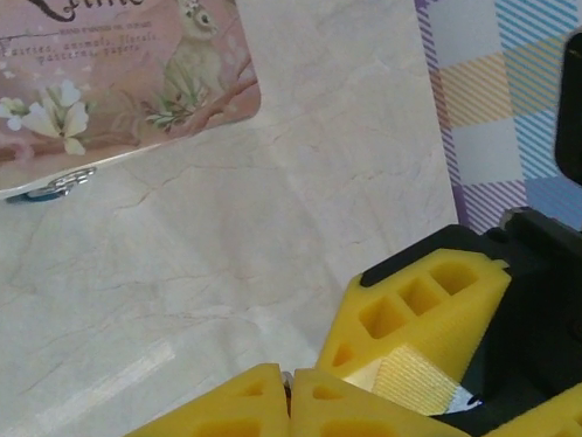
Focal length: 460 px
Give me the depth of the point at (116, 12).
21.5 cm
I wonder if the point at (143, 23) is further away from the camera than the point at (468, 327).
yes
Between the point at (468, 327) and the point at (518, 340), how far is it?
3.3 cm
Distance from camera to the point at (312, 168) minus distance to the point at (119, 215): what is it?
13.6 cm
